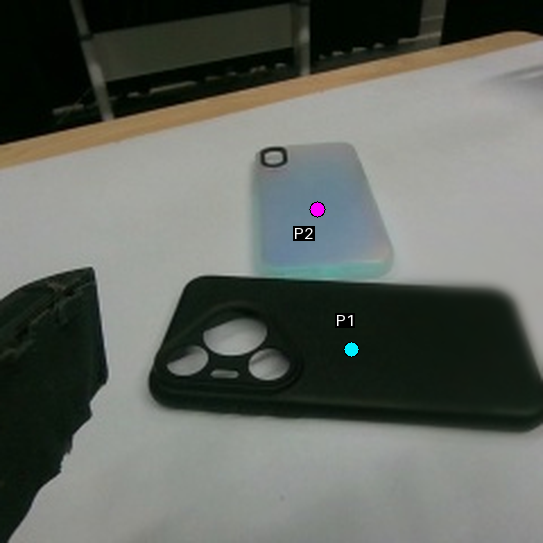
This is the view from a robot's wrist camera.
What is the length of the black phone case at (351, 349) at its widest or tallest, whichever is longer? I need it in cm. 16.1
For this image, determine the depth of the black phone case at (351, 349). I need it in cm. 21.5
